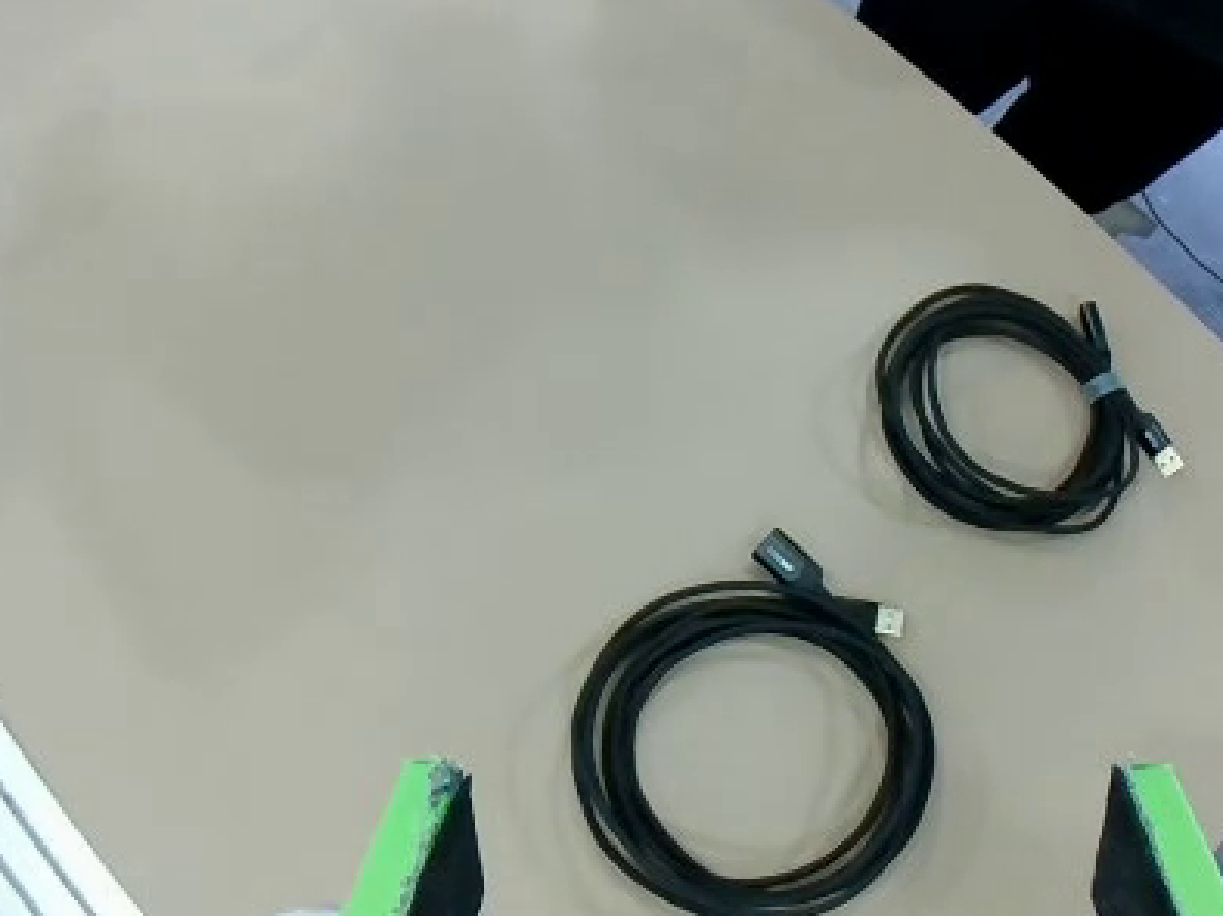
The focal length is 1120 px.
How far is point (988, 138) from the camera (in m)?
0.61
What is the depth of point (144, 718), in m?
0.45
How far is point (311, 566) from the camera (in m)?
0.48
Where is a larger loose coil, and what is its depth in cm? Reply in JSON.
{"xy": [911, 752], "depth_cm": 47.8}
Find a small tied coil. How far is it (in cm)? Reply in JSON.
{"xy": [1112, 411], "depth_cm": 54.9}
